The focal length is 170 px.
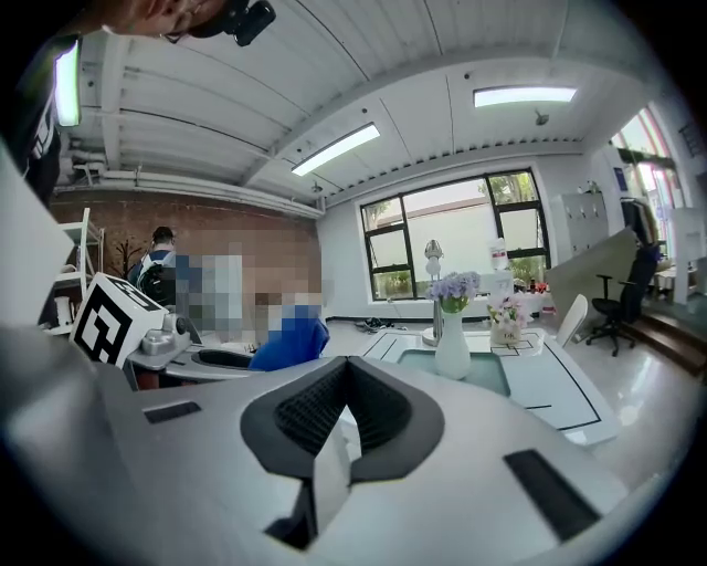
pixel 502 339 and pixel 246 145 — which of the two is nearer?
pixel 502 339

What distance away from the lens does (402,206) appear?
10.446 feet

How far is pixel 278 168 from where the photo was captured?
7.403ft

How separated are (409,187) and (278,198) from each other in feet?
8.067

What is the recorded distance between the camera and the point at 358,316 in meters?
3.679

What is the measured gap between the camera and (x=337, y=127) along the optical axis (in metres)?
1.633

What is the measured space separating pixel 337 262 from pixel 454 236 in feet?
8.249

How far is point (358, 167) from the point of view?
103.16 inches

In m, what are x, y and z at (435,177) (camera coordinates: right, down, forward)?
(1.505, -1.811, 2.566)

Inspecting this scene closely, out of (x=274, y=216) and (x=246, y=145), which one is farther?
(x=274, y=216)

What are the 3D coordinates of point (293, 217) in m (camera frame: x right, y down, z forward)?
(-1.288, -1.318, 3.408)

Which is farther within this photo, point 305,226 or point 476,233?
point 305,226

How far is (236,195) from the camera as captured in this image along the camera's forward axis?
2.140m

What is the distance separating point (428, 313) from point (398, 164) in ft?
9.152

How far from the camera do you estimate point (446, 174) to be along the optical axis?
2.448 m

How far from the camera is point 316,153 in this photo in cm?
167.2

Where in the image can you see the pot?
[451, 353]

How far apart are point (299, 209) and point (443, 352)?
3.527 metres
